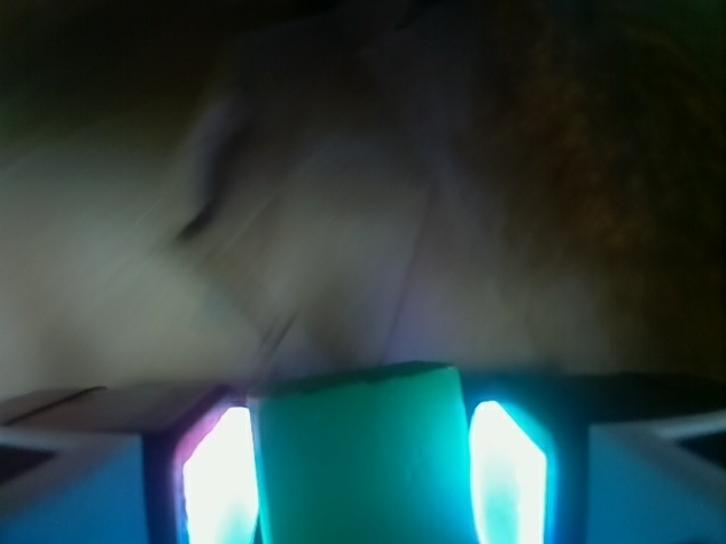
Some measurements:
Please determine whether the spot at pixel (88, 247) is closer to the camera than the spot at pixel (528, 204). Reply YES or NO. YES
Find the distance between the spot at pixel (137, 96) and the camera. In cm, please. 8.0
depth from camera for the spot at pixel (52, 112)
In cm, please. 7.6
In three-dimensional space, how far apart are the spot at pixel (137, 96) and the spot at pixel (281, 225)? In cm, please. 4.3
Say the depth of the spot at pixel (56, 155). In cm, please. 7.6
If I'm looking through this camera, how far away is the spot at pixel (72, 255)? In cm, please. 7.5
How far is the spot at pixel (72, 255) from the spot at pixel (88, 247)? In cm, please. 0.4
